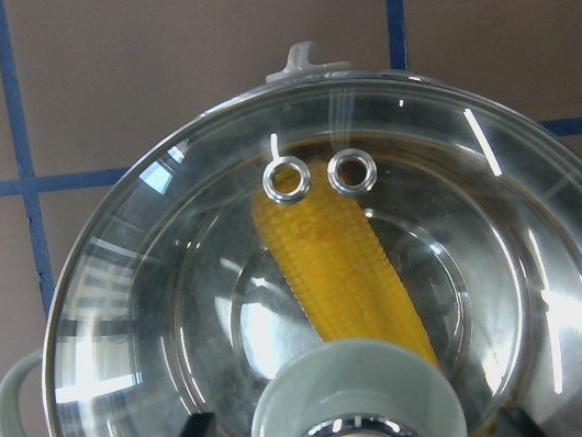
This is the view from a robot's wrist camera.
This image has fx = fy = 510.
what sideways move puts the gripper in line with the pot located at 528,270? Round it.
0.10 m right

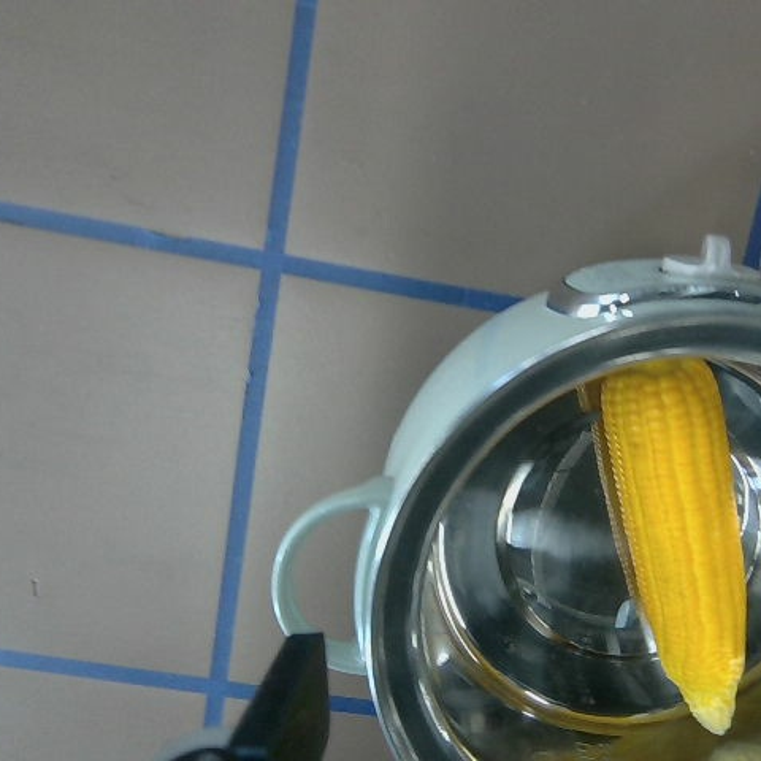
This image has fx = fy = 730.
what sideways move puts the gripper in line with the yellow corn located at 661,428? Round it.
0.06 m right

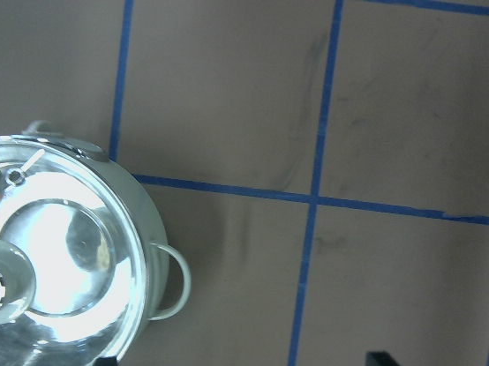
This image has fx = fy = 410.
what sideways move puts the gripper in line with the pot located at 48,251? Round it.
0.19 m left

